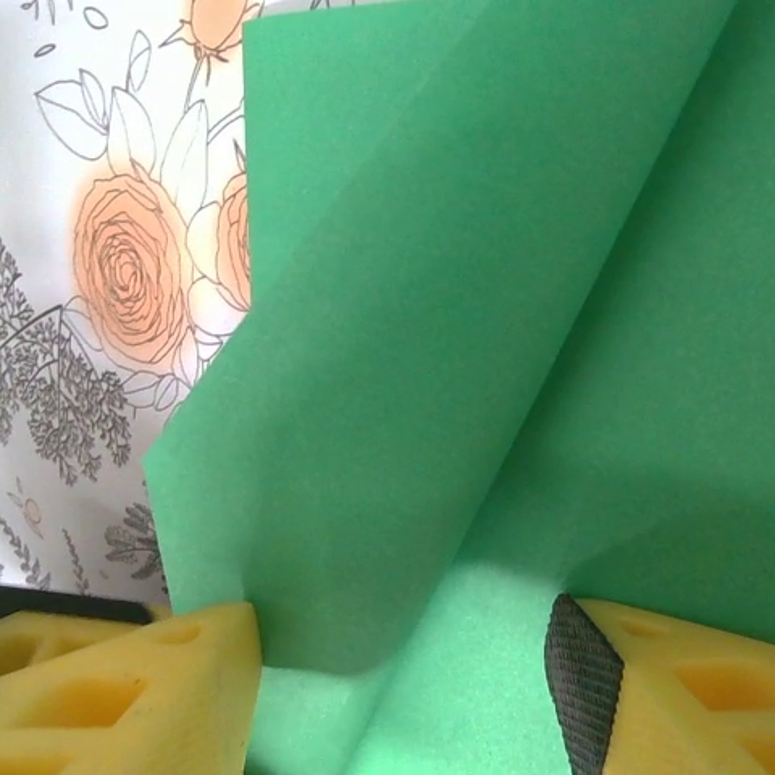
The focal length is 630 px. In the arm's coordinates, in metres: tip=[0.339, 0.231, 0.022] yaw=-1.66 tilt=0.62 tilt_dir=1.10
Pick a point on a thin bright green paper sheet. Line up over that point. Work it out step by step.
Thin bright green paper sheet: pixel (696, 472)
Going straight down, the gripper lands at: (413, 627)
Offset right in the image: about 0.036 m
Offset up in the image: about 0.028 m
Image right, in the arm's axes = (cos(yaw), sin(yaw)) = (cos(-1.66), sin(-1.66)) = (-0.089, -0.996)
Image up, in the arm's axes = (-sin(yaw), cos(yaw)) = (0.996, -0.089)
Move = offset right * image right + offset up * image up = 0.036 * (-0.089, -0.996) + 0.028 * (0.996, -0.089) = (0.025, -0.038) m
Target = tip + move = (0.339, 0.231) + (0.025, -0.038) = (0.364, 0.193) m
Distance to move = sqrt(0.025^2 + (-0.038)^2) = 0.045 m
Lined up to begin with (within 0.02 m)? 0.045 >= 0.02, so no
